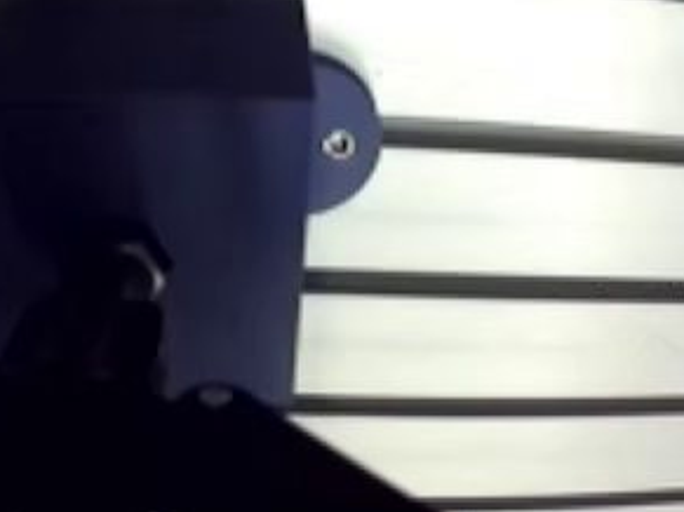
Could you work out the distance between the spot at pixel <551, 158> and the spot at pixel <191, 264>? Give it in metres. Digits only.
0.121

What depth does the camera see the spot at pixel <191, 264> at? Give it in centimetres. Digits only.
17.8

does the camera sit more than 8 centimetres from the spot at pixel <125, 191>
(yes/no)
yes

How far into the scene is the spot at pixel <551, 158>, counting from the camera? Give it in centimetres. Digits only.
25.4

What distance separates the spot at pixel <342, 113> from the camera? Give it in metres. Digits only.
0.231

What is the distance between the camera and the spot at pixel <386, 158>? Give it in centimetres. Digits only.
25.0

